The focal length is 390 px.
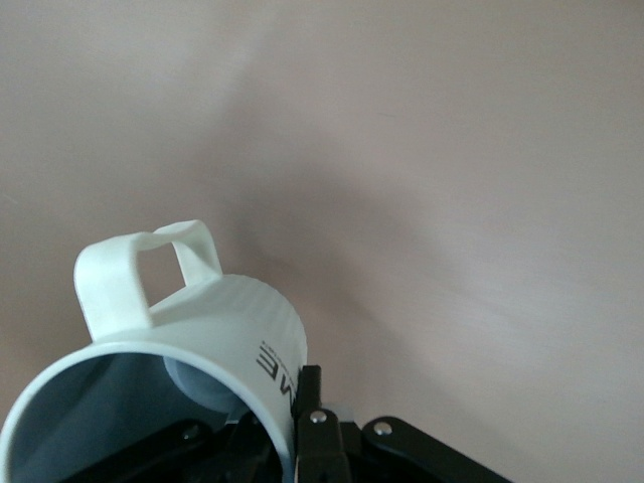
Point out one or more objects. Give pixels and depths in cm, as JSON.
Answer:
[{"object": "cup", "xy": [201, 332], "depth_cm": 12.8}]

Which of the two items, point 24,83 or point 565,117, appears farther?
point 24,83

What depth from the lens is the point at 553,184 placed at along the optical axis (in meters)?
0.248

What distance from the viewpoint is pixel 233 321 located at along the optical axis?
0.472 ft

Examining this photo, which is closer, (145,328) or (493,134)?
(145,328)

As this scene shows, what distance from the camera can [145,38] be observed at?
0.971 ft

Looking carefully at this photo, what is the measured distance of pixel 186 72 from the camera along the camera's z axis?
0.291m

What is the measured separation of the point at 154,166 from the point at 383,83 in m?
0.182

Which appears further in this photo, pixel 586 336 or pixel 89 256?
pixel 586 336

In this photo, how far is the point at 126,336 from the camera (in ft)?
0.387

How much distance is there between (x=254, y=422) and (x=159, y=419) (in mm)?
89

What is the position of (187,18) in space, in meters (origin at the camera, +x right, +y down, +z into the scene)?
(-0.103, -0.168, 0.289)

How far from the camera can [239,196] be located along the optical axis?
0.287m

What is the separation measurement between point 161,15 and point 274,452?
1.034 ft

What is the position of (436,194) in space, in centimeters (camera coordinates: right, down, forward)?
(7.5, -3.2, 26.1)

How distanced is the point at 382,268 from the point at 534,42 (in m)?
0.175

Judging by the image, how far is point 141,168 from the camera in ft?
0.986

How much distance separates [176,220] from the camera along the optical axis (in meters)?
0.296
